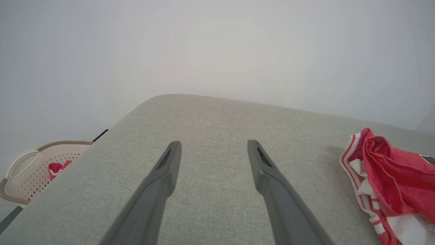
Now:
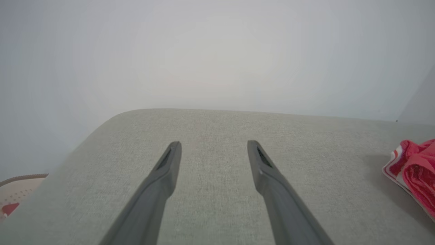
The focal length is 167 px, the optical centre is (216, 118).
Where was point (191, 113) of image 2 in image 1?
[220, 100]
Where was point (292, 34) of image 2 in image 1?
[317, 39]
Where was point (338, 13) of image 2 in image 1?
[362, 22]
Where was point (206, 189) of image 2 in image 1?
[233, 154]
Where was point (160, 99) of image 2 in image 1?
[190, 88]
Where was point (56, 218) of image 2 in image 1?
[119, 160]
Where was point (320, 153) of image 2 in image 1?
[331, 141]
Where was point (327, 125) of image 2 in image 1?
[340, 121]
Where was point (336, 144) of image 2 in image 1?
[346, 136]
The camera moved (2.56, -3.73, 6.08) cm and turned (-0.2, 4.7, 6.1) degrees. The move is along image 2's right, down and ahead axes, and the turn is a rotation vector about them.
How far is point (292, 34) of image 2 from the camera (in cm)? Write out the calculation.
In image 1: (317, 39)
Lens distortion: small
Without the rotation = (317, 39) rotated by (0.2, -4.7, -6.1) degrees = (291, 32)
Disparity in y = 32 - 34 = -2 px, too small to triangulate
Depth ~ 47.6 cm
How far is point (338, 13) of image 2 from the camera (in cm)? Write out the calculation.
In image 1: (362, 22)
Lens distortion: too large to triangulate
Depth ~ 44.5 cm
